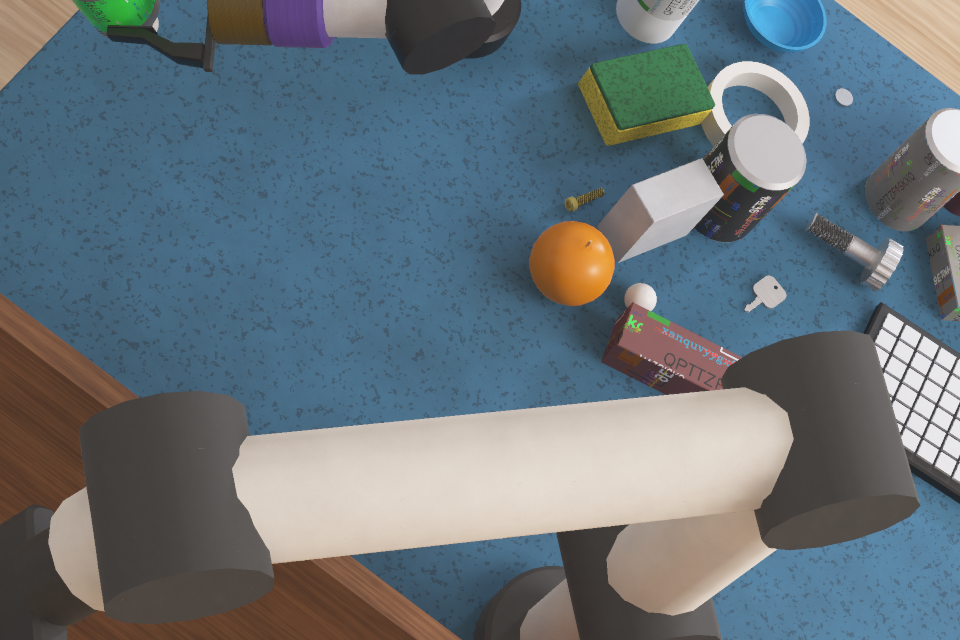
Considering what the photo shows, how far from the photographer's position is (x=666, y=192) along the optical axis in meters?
1.969

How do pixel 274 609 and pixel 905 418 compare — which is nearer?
pixel 274 609

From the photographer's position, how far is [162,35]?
6.438 feet

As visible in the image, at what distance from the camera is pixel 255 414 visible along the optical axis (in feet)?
6.055

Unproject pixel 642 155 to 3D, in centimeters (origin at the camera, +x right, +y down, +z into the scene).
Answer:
(14.5, -14.7, 207.8)

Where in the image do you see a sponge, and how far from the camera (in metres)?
(646, 94), 2.063 metres

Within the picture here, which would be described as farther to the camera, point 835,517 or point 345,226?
point 345,226

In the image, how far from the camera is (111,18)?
1.703m

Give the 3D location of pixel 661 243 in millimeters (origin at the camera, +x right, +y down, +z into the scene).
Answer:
(159, -67, 2037)

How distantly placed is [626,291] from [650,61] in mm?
225

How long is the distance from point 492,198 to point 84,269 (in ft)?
1.204

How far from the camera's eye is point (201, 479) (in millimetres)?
1315

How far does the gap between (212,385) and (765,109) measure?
2.019 ft

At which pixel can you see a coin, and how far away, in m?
[843,97], 2.181 m

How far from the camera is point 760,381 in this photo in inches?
56.03

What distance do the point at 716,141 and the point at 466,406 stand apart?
0.375m

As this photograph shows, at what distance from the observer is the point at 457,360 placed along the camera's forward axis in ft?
6.323

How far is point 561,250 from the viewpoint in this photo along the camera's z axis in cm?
193.3

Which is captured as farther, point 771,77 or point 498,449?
point 771,77
